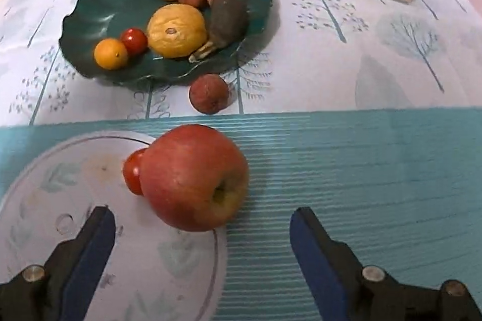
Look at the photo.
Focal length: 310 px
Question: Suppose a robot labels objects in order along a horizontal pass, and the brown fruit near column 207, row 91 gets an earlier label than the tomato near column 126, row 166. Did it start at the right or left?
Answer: right

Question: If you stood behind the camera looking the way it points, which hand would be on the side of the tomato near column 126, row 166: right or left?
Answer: left

